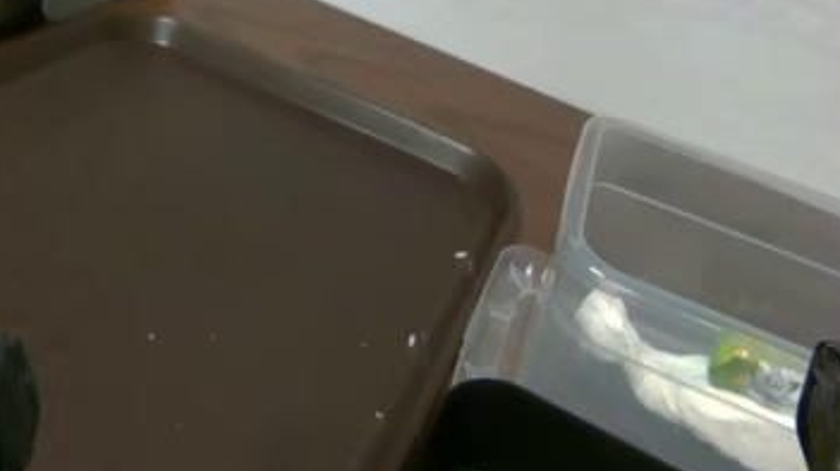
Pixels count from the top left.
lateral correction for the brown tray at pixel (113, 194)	Left
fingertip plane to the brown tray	26 centimetres
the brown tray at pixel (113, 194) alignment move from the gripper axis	Left 14 centimetres, down 12 centimetres
